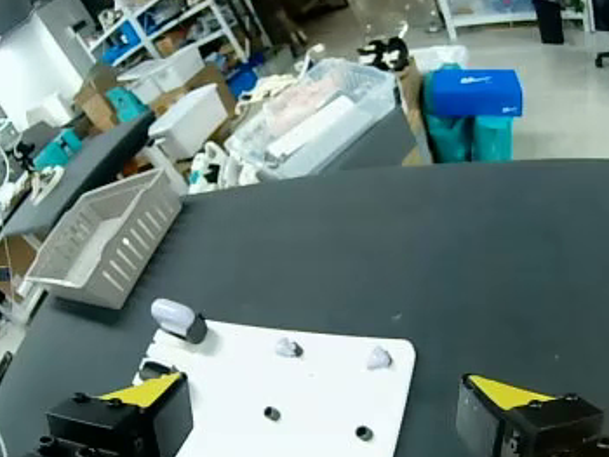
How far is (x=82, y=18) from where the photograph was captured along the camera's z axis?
392.1 centimetres

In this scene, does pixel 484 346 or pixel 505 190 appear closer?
pixel 484 346

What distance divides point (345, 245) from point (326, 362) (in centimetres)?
13.5

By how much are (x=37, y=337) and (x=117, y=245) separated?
1.106 feet

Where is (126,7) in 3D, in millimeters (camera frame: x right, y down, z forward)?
(-2040, -2505, 3248)

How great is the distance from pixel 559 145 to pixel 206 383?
1.678 meters

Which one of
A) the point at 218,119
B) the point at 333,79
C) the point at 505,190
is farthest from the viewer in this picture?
the point at 218,119

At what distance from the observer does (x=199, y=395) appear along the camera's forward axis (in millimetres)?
317

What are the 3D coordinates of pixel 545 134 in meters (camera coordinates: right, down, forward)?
(1.119, -0.458, 1.415)

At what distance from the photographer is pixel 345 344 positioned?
0.957ft

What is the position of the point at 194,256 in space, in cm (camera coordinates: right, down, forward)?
(-15.5, 3.8, 49.9)

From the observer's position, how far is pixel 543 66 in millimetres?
1800

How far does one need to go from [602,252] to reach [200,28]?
156.62 inches

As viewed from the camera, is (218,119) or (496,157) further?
(218,119)

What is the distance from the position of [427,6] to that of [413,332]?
428.1cm

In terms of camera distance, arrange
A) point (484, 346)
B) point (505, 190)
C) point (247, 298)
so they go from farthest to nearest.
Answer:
point (247, 298)
point (505, 190)
point (484, 346)

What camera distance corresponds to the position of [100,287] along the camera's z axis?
46.3 centimetres

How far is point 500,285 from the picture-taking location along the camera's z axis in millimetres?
271

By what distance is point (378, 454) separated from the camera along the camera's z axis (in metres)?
0.216

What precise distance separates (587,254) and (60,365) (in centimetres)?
71.2

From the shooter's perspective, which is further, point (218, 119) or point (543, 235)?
point (218, 119)

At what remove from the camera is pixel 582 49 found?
176.3 centimetres

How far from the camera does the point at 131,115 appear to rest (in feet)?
9.423
